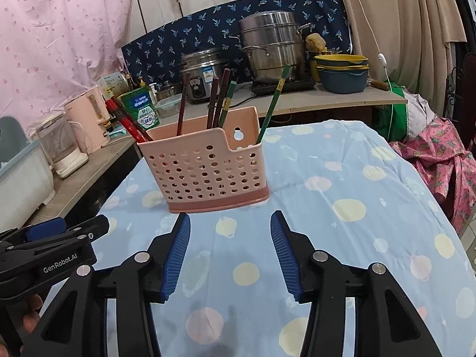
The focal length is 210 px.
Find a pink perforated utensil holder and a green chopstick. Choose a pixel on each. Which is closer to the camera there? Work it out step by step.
Pink perforated utensil holder: at (200, 170), depth ≈ 30.5 cm
Green chopstick: at (287, 67), depth ≈ 24.5 cm
Compare the depths: 24.5 < 30.5
Closer: green chopstick
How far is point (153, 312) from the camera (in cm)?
19.8
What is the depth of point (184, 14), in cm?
104.2
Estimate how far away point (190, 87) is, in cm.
93.4
